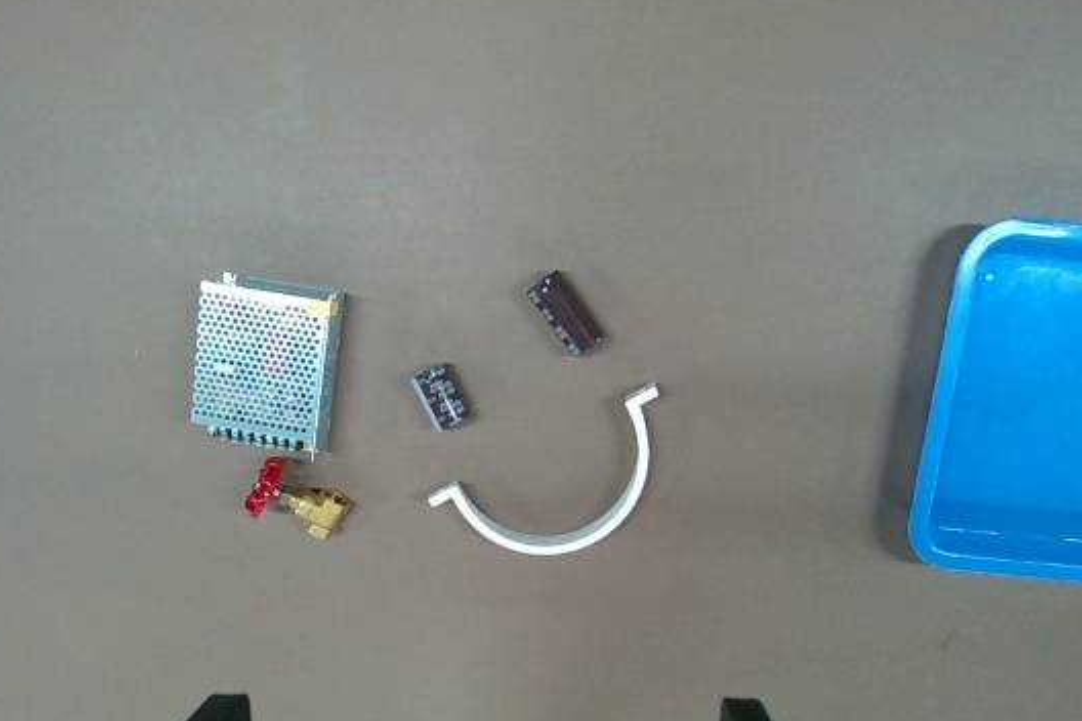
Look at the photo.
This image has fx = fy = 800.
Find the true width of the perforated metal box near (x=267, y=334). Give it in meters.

Approximately 0.106 metres

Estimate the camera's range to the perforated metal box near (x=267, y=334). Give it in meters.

Approximately 0.597 metres

